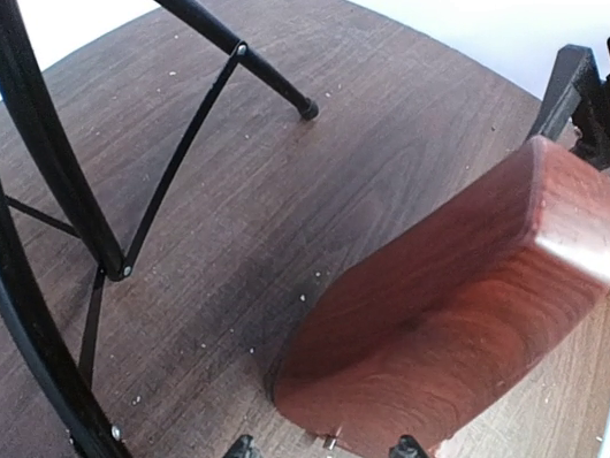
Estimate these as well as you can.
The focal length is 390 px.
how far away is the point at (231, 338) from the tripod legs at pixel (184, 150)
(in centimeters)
approximately 12.3 centimeters
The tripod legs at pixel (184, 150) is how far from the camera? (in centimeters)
approximately 22.6 centimeters
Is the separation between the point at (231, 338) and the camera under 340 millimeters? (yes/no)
yes
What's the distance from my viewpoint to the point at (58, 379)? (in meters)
approximately 0.085 meters
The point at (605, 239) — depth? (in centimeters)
approximately 6.5 centimeters
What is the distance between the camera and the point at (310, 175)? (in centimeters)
approximately 32.7 centimeters
